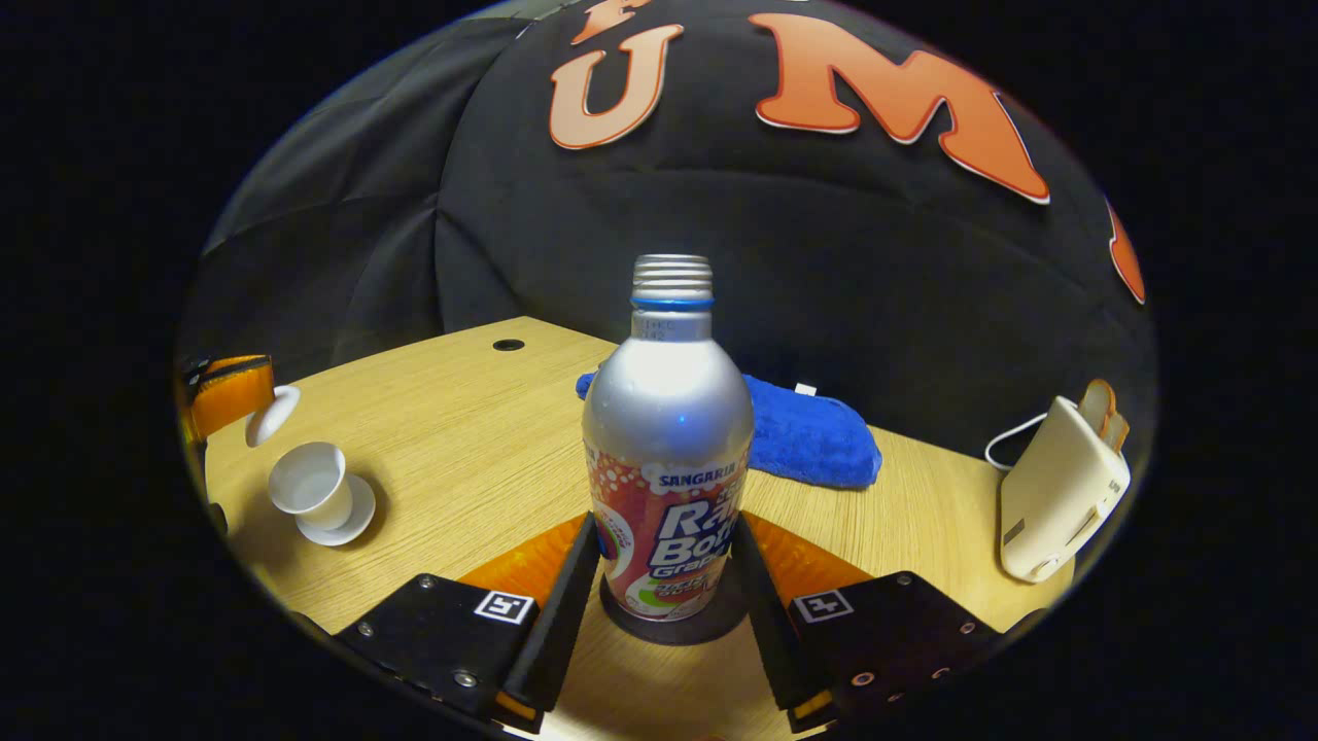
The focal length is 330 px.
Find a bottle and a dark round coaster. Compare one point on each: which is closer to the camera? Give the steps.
Bottle: pixel (665, 418), depth ≈ 8.5 cm
Dark round coaster: pixel (712, 624), depth ≈ 12.2 cm
Depths: 8.5 < 12.2
Answer: bottle
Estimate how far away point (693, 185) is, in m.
0.378
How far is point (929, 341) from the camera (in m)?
0.317
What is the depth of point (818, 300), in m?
0.382
